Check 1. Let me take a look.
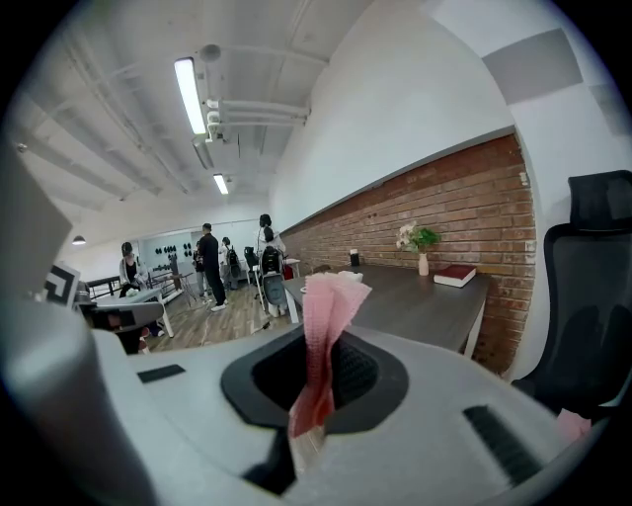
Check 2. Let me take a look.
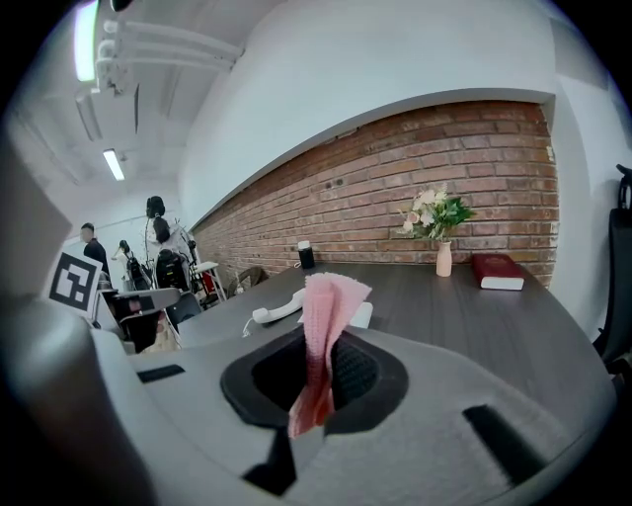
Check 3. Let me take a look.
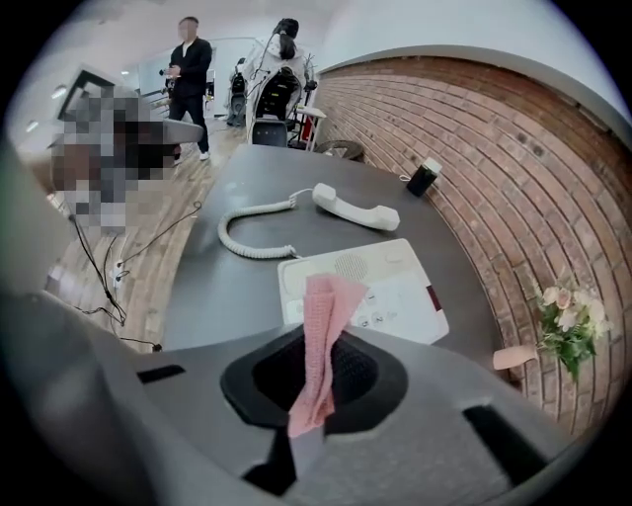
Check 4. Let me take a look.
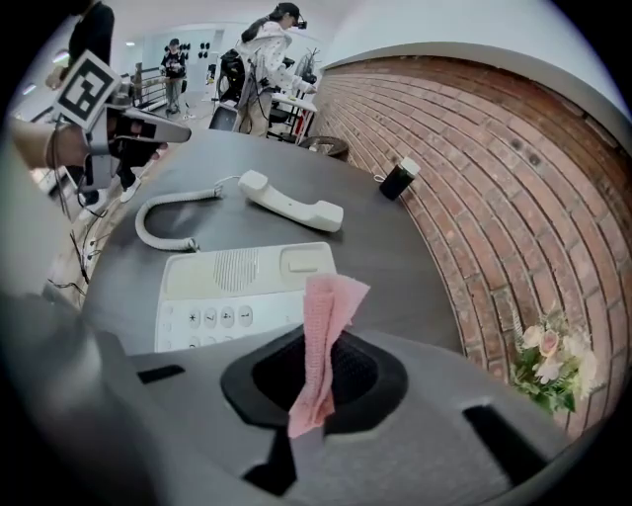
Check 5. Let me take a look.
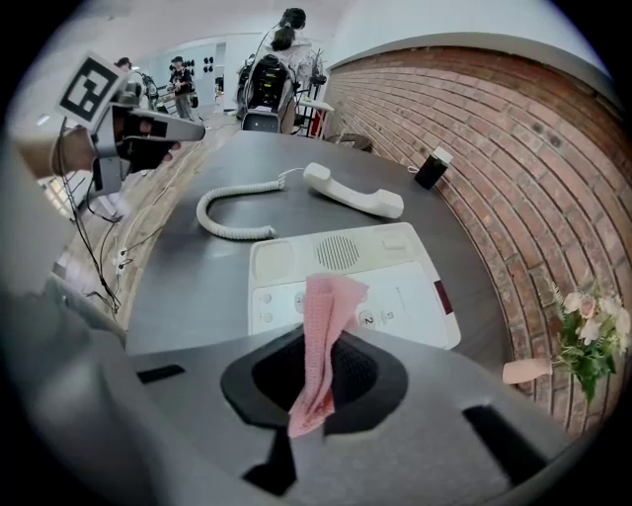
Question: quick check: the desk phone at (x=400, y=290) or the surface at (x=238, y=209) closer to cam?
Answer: desk phone at (x=400, y=290)

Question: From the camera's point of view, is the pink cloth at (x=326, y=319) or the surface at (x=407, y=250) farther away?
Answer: surface at (x=407, y=250)

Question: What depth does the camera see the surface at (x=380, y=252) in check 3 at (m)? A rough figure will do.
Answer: 0.2

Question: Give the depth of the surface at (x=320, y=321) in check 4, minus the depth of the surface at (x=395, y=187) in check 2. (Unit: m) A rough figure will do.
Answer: -0.5

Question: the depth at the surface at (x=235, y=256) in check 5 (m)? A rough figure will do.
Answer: 0.2

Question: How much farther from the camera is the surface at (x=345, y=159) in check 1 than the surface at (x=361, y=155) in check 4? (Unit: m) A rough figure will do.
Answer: 0.4

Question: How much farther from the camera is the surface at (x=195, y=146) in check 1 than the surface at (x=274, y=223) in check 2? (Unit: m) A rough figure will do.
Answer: 0.5

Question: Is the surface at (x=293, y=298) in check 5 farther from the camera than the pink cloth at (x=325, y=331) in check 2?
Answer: yes

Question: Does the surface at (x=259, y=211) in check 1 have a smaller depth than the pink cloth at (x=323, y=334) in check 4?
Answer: no

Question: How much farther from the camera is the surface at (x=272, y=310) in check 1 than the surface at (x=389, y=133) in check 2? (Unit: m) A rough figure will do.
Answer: 1.6

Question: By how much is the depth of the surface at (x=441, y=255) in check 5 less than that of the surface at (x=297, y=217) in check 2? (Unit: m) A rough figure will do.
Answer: 0.7

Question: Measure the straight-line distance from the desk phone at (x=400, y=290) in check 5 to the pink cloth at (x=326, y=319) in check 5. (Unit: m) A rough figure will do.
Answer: 0.1

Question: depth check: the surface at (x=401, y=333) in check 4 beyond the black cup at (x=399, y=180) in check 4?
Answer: no

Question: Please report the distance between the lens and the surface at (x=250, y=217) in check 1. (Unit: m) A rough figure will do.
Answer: 5.0

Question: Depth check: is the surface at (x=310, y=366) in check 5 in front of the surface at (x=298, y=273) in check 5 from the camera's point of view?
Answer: yes

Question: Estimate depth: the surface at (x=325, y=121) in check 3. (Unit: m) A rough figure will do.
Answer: 2.0

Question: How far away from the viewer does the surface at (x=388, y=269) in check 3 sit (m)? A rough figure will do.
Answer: 0.2

